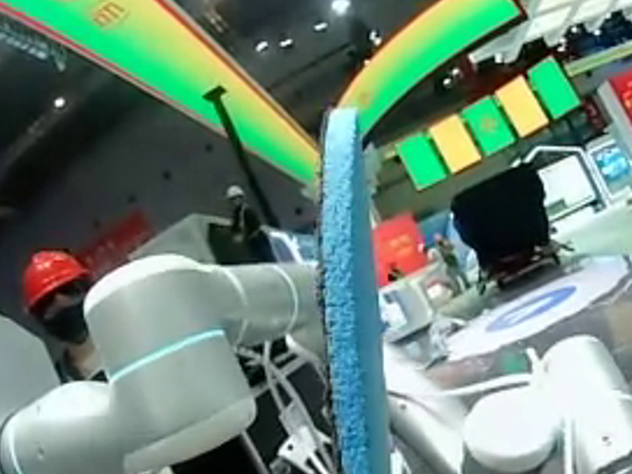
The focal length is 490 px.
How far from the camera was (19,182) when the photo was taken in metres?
7.138

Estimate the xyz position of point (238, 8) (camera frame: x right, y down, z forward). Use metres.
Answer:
(-1.185, -3.325, 6.540)

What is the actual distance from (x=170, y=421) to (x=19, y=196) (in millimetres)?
8583

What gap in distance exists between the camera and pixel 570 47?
26.466 feet

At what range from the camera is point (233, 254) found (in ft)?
19.228

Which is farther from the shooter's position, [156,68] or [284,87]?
[284,87]

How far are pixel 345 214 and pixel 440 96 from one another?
898.1 centimetres

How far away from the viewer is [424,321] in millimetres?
7701

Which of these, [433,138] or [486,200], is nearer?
[486,200]

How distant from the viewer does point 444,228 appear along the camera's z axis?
8169mm

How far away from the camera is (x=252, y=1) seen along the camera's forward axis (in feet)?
21.428

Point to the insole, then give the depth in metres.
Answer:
(349, 345), 0.085 metres

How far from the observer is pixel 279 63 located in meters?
7.822

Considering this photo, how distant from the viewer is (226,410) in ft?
1.362

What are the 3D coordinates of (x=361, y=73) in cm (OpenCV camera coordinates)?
(68.0, -272.8, 783.5)

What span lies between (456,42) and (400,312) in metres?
4.533

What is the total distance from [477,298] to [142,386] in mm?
7285

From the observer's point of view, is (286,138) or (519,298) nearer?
(519,298)
